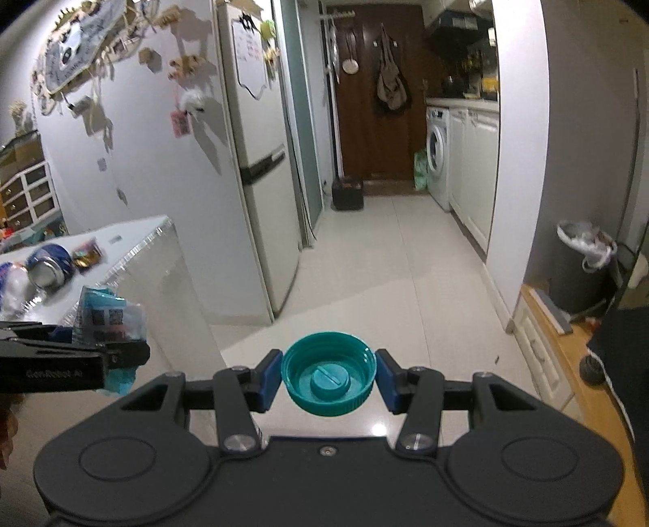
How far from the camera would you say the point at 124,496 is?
32 millimetres

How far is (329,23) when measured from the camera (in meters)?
1.95

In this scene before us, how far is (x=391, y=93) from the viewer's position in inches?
95.89

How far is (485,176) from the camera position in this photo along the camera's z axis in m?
1.39

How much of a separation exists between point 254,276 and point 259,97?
748mm

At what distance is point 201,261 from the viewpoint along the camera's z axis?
1204 millimetres

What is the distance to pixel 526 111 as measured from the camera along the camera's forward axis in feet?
2.61

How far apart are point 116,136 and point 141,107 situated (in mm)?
186

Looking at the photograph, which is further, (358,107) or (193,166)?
(358,107)

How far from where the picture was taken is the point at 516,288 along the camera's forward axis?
1.08 metres

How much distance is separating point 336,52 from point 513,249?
7.408 ft

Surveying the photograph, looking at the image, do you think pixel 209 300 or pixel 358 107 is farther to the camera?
pixel 358 107

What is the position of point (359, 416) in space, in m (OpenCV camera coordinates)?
(0.091, 0.448, 0.934)

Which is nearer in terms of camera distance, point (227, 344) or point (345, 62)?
point (227, 344)

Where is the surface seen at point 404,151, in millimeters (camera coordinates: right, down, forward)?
(723, -1299, 2753)

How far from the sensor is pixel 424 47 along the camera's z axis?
214.6 cm

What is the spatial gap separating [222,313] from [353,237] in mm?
1050

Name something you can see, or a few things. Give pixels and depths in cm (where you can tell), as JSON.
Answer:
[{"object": "white liner", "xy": [598, 255]}, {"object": "teal bottle cap", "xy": [329, 373], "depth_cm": 13.4}, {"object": "blue metal can", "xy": [49, 266]}, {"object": "wooden cabinet", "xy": [552, 359], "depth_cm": 78.0}, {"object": "fridge", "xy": [260, 170], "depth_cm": 111.5}, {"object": "tiled floor", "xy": [385, 251], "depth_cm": 182.7}]
